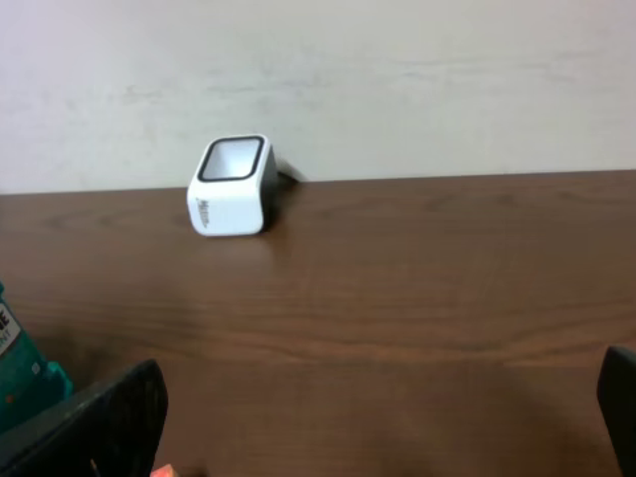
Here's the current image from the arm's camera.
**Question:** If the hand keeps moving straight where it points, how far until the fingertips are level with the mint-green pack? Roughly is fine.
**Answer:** 13 cm

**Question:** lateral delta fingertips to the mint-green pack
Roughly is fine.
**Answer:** 22 cm to the left

